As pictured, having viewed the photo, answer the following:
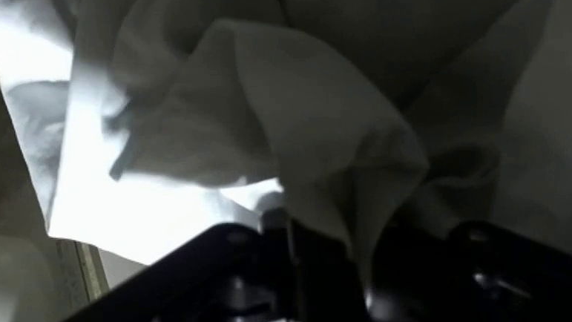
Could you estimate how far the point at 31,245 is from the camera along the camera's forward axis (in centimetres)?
71.4

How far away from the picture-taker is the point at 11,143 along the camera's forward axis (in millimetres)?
1181

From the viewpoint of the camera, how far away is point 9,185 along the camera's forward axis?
1.241 metres

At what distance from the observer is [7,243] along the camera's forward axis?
699mm

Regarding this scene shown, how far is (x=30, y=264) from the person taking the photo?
676 mm

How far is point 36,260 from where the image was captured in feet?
2.249

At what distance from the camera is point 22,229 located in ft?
2.503

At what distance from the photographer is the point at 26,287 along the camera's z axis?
0.640 meters

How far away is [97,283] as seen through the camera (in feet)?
2.071
